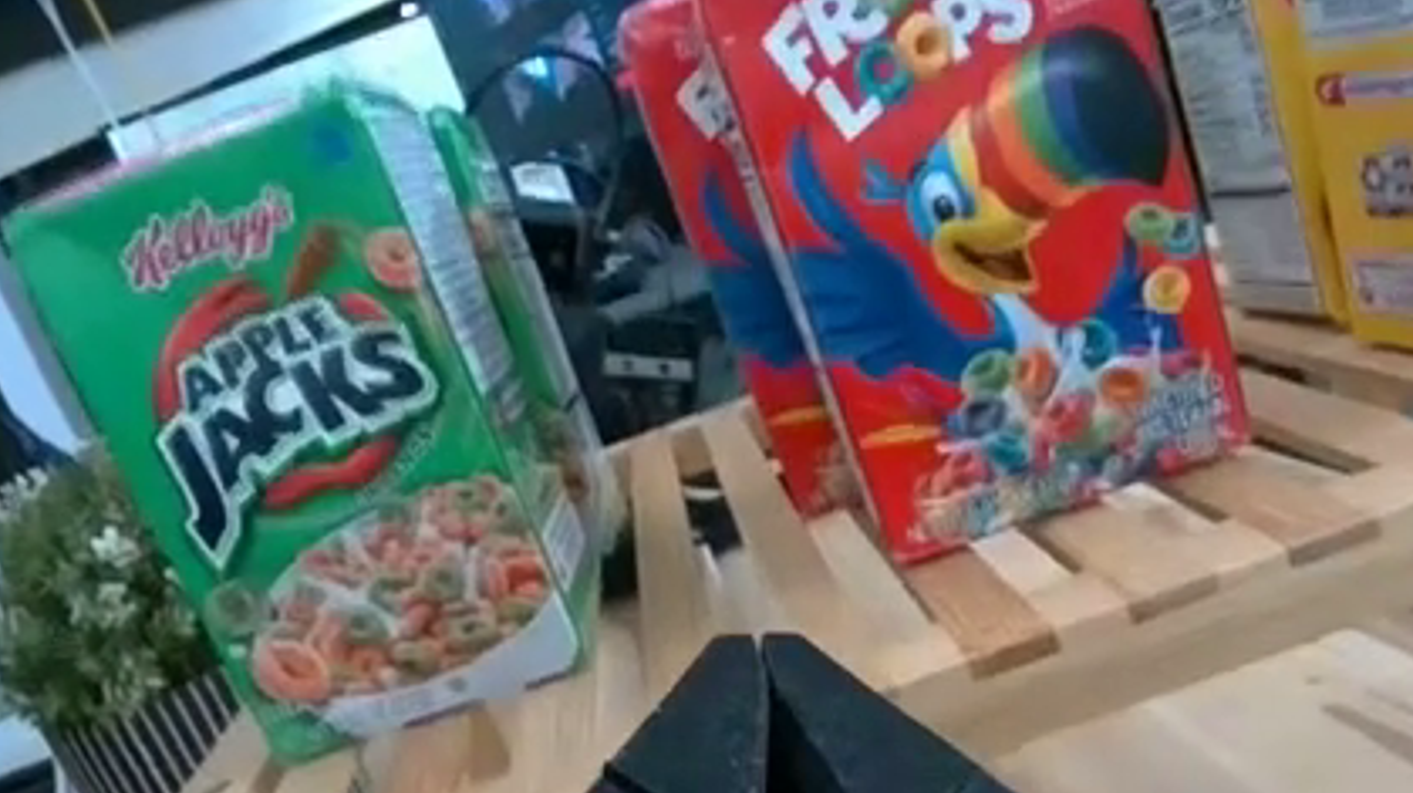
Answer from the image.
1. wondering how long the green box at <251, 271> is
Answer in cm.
About 12.1 cm
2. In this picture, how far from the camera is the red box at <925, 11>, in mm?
About 193 mm
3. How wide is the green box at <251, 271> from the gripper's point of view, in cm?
About 8.1 cm
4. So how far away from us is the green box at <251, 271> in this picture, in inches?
About 8.1 in
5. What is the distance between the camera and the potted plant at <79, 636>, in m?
About 0.504 m
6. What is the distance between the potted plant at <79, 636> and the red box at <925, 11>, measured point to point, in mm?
About 471 mm
